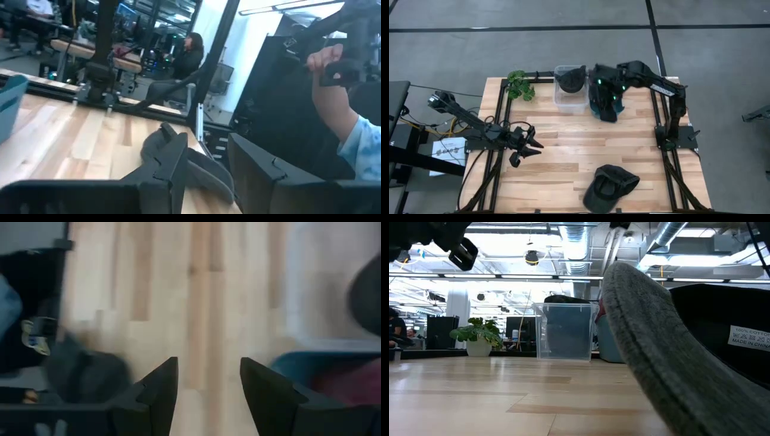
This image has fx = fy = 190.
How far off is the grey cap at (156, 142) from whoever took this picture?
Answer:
approx. 48.3 cm
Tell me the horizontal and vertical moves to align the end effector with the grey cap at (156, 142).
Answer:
left: 10.0 cm; down: 19.0 cm
